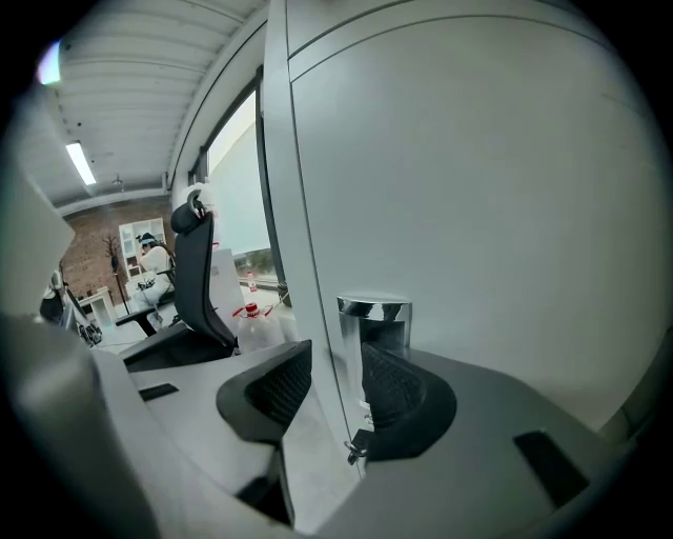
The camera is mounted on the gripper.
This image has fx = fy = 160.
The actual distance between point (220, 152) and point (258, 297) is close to 2.0 metres.
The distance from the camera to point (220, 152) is 1.6 metres.
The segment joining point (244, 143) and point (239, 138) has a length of 0.2 metres.
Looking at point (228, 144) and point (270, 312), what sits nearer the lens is point (270, 312).
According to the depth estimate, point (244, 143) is 1.3 metres from the camera.
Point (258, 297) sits 1.2 metres from the camera.
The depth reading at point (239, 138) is 1.3 metres.
